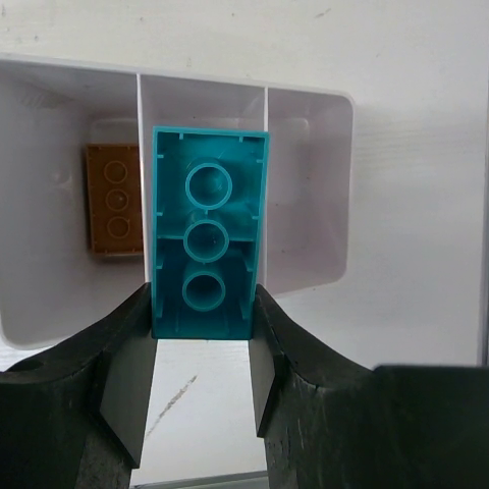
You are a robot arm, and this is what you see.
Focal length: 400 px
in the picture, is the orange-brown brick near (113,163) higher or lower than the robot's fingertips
higher
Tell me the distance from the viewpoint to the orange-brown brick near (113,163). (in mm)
231 millimeters
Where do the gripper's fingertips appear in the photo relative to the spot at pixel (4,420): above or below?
above
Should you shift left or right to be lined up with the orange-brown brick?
left
